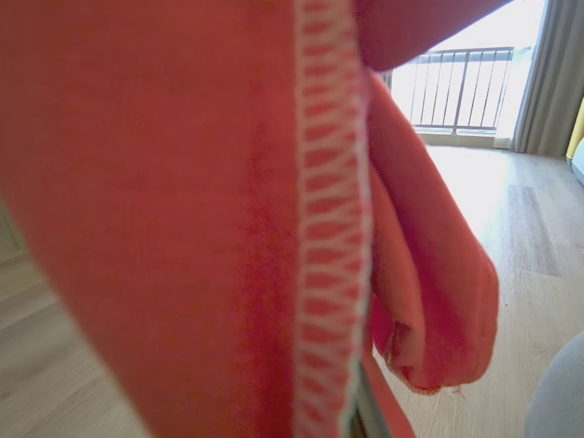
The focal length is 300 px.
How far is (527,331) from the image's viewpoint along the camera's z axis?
79.2 centimetres

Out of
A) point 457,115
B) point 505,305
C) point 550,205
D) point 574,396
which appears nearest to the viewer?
point 574,396

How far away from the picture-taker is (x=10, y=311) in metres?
0.944

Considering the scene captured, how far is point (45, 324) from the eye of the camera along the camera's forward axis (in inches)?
34.64

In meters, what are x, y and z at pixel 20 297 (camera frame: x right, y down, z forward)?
(-0.941, 0.271, 1.015)

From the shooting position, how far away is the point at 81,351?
30.45 inches

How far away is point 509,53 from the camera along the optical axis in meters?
2.726

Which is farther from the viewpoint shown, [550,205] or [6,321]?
[550,205]

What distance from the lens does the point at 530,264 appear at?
42.44 inches

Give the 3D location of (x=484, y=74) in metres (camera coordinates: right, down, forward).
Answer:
(1.876, -1.409, 2.875)

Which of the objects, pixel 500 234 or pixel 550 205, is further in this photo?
pixel 550 205

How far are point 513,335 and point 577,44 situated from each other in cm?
295.2

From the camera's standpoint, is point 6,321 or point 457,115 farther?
point 457,115

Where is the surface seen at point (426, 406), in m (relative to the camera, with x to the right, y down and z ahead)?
(0.279, 0.388, 0.616)

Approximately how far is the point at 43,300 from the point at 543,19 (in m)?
3.810

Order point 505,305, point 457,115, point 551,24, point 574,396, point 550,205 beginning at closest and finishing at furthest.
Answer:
point 574,396
point 505,305
point 550,205
point 551,24
point 457,115

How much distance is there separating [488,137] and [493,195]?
5.312 feet

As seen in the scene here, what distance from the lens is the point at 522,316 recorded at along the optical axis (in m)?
0.848

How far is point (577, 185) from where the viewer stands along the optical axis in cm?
183.4

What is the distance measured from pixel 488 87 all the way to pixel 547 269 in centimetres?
257.9

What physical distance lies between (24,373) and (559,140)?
377.2cm

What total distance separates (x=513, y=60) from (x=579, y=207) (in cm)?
192.6

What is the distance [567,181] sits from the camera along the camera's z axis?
193.7 centimetres
